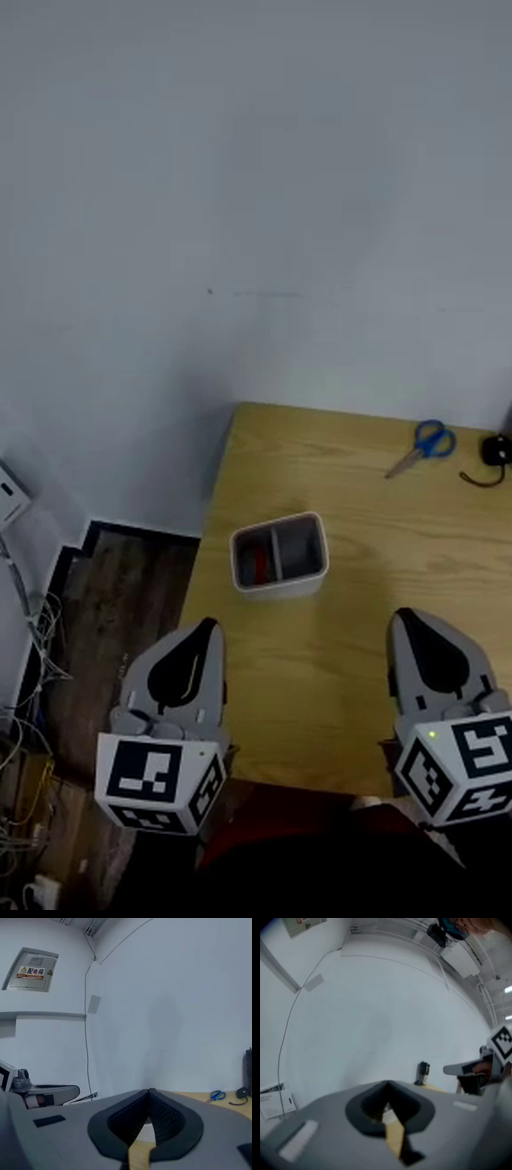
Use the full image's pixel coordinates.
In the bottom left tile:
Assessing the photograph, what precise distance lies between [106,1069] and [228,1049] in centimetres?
94.8

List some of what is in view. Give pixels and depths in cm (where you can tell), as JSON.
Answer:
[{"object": "scissors", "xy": [216, 1096], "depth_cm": 26.0}, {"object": "wall sign", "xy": [35, 971]}]

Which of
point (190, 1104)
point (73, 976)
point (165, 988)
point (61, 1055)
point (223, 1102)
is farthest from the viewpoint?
point (73, 976)

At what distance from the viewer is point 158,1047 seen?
1.683 feet

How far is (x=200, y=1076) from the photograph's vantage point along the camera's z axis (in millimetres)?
353

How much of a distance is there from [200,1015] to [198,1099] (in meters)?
0.39

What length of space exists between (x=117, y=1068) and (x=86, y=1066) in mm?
324

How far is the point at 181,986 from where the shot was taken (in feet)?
1.26

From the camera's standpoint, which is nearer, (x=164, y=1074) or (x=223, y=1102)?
(x=223, y=1102)

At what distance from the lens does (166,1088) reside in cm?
49.5

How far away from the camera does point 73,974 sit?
0.89m

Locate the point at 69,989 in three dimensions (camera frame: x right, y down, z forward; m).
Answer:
(-0.588, -0.530, 0.852)

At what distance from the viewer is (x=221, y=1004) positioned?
0.859 ft

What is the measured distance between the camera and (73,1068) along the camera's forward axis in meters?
0.83

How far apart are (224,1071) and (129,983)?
806mm

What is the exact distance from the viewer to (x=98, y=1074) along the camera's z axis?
0.95 metres

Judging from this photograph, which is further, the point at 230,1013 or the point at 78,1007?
the point at 78,1007

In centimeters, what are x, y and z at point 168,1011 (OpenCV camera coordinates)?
(22.0, -17.6, 45.1)
